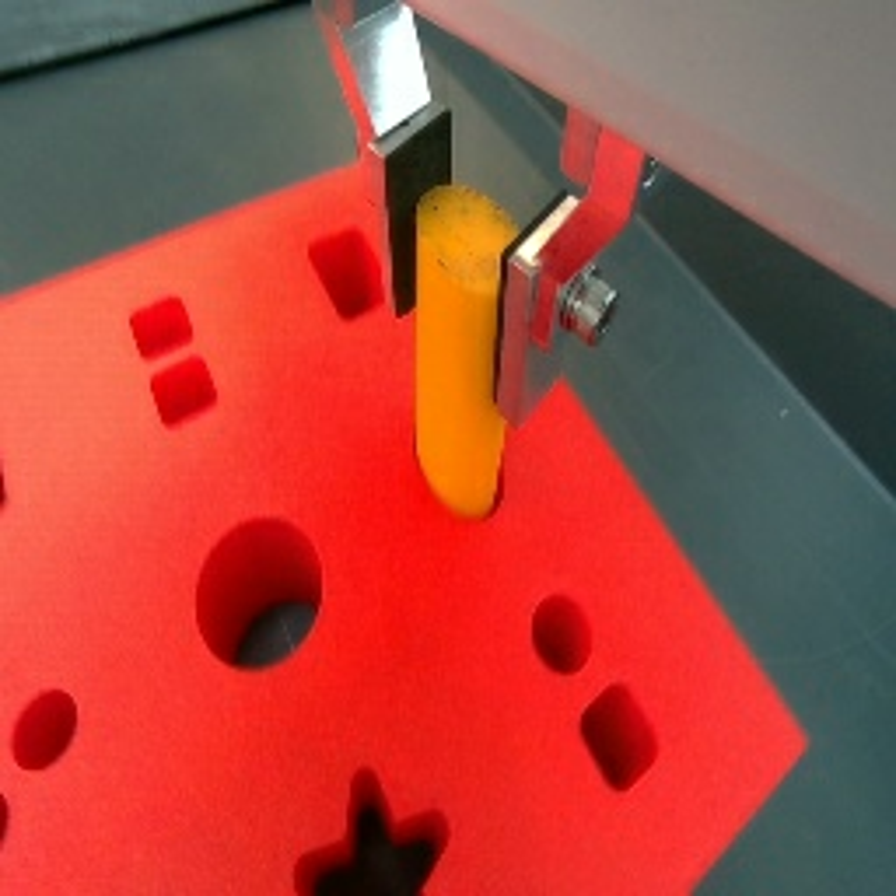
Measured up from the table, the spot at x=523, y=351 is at 11.2 centimeters.
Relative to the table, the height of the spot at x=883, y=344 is 3.8 centimeters.
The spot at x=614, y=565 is 4.9 centimeters above the table.
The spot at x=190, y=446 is 5.0 centimeters above the table.
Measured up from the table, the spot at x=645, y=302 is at 0.0 centimeters.
